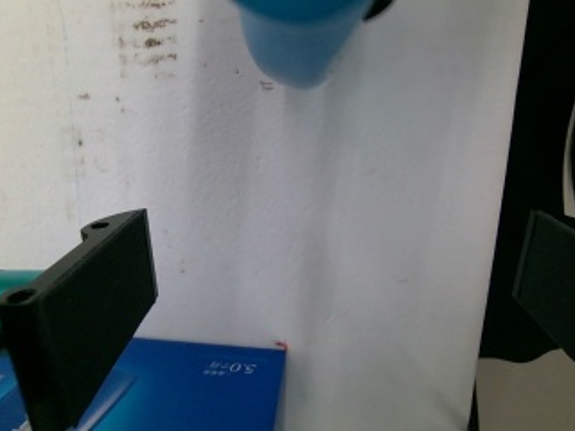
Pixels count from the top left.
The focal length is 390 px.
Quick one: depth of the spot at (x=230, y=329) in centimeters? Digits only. 29.7
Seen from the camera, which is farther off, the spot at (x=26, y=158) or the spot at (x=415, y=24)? spot at (x=26, y=158)
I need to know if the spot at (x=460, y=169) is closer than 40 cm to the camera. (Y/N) Y
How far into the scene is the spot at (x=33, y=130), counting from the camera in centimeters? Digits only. 28.0
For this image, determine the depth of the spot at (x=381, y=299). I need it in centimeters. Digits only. 28.3
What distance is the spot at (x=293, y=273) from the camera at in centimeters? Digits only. 28.5
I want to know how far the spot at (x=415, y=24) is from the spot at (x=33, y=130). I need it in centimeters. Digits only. 27.1
